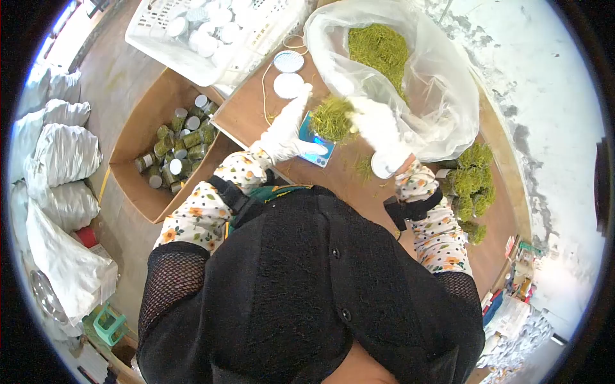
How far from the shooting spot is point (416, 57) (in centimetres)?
42.3

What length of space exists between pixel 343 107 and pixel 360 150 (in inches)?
8.94

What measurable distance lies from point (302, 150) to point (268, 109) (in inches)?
8.19

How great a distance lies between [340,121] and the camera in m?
0.37

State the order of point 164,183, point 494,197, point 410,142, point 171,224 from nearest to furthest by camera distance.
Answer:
point 171,224
point 410,142
point 494,197
point 164,183

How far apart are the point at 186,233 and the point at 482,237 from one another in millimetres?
878

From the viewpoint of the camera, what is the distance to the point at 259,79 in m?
0.48

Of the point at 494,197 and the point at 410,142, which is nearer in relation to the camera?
the point at 410,142

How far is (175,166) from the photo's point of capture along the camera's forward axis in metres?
0.85

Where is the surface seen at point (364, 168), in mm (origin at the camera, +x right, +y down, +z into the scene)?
(156, -57, 546)

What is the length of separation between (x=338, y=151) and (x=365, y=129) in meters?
0.21

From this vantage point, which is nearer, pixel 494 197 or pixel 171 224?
pixel 171 224

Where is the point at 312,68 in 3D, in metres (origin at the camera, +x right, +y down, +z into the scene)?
(0.007, -0.347, 0.495)

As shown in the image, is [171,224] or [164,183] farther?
[164,183]

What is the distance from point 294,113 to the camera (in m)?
0.36

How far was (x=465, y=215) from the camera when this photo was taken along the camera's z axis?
481 mm

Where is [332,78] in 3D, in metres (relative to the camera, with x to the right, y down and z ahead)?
(0.058, -0.280, 0.444)

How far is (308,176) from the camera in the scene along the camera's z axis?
1.750 feet

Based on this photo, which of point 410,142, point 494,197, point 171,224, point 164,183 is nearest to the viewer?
point 171,224

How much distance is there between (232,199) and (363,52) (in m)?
0.58

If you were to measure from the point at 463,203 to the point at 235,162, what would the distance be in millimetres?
632

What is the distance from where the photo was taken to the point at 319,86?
1.683 ft

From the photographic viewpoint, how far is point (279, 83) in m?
0.48
